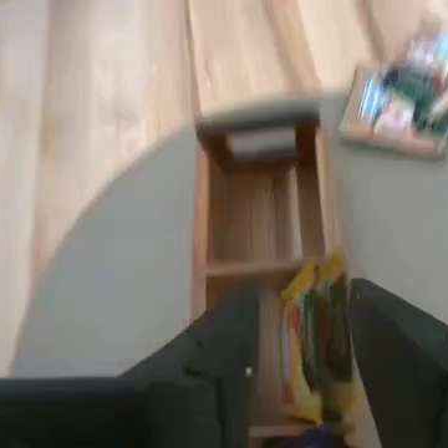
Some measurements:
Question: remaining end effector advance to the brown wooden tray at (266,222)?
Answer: 5.8in.

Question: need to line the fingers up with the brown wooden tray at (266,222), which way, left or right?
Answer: Left.

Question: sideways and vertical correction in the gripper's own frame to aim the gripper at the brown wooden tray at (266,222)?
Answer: 0.5in left and 1.3in down.

